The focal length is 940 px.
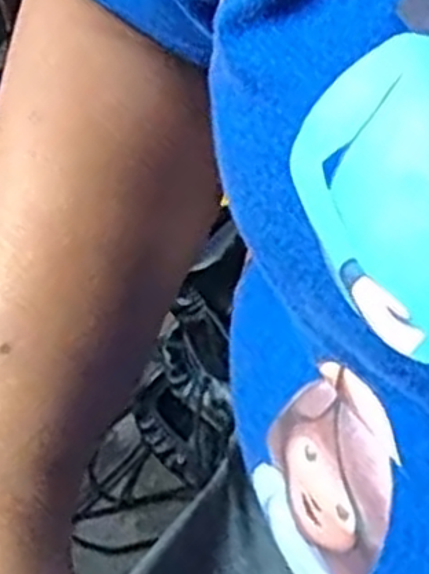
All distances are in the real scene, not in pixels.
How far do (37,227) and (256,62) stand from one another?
0.13 m

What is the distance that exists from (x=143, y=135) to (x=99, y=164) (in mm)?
24

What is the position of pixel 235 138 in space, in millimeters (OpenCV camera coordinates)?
(5, -34, 211)

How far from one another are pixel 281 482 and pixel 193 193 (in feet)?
0.39

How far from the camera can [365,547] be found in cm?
22.3

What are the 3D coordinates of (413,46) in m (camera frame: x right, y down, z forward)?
(0.036, -0.044, 0.167)

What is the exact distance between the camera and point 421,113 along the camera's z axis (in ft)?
0.54

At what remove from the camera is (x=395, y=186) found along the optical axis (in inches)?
6.60

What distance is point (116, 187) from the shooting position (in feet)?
0.99

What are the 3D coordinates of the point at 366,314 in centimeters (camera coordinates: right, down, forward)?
(2.9, 0.5, 18.1)

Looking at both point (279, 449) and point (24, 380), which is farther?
point (24, 380)

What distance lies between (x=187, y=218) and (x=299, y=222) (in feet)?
0.49

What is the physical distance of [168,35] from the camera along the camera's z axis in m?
0.30

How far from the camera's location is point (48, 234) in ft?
0.97

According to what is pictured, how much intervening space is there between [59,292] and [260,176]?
11.0cm

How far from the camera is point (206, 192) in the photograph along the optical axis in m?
0.34

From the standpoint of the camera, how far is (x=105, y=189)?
298mm

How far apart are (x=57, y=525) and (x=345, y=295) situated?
135 mm

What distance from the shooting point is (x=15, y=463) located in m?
0.28
